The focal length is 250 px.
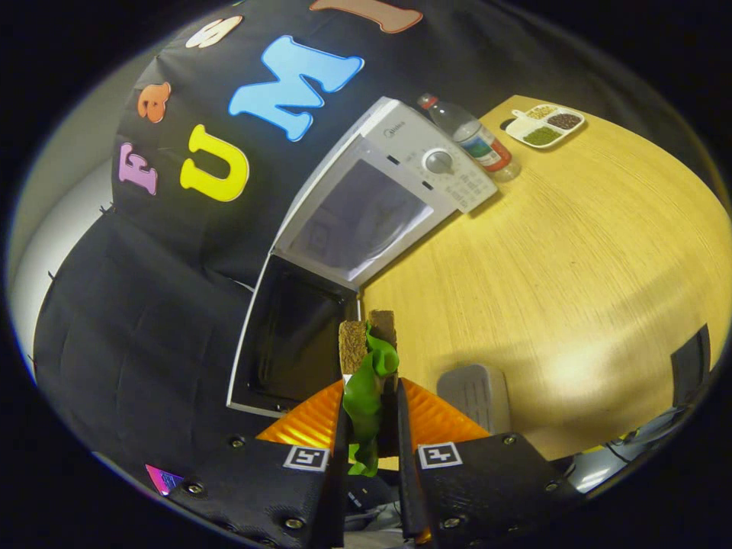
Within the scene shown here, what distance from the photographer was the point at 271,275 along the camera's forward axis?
449 millimetres

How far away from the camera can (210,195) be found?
2.609 feet

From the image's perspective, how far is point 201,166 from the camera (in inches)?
26.98

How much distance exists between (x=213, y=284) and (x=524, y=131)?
1.365 metres

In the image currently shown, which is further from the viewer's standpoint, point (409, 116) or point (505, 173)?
point (505, 173)

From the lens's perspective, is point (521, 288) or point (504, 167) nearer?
point (521, 288)

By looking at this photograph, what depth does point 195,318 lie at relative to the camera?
3.116 ft

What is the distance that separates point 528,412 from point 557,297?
16.1 centimetres

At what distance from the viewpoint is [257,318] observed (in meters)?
0.371

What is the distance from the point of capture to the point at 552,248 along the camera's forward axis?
260mm

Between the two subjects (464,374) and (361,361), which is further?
(464,374)

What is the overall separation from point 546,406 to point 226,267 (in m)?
1.316

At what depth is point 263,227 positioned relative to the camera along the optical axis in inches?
36.33

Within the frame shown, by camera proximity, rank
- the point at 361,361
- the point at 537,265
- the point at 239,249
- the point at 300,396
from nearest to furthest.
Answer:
the point at 361,361, the point at 537,265, the point at 300,396, the point at 239,249

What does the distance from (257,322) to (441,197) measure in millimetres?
374

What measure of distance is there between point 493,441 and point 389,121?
0.352 meters

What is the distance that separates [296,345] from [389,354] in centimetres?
31.3

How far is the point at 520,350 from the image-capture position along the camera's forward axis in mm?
249

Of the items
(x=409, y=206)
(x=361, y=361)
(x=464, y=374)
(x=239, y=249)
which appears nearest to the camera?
(x=361, y=361)

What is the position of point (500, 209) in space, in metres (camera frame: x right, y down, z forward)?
(0.219, -0.125, 0.356)

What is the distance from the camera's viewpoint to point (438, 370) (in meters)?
0.340

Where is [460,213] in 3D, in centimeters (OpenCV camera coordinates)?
(17.4, -13.2, 42.7)

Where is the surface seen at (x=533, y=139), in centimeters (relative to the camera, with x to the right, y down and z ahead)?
(30.8, -29.7, 32.0)
